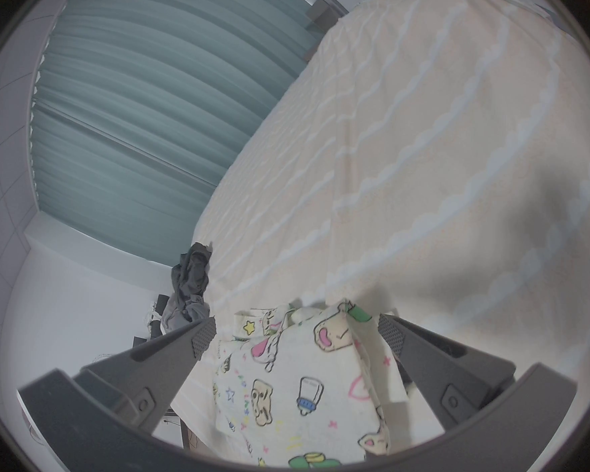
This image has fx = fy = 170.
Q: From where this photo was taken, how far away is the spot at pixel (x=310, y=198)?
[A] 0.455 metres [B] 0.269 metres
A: B
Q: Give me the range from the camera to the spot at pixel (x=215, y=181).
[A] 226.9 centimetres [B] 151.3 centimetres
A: B
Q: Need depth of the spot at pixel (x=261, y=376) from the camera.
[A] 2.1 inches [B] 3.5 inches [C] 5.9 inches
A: C
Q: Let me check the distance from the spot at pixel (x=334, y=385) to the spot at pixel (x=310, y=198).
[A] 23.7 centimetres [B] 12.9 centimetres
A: A
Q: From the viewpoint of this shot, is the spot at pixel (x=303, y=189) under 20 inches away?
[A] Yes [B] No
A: A
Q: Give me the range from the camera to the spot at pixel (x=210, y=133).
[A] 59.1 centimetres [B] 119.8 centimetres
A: B
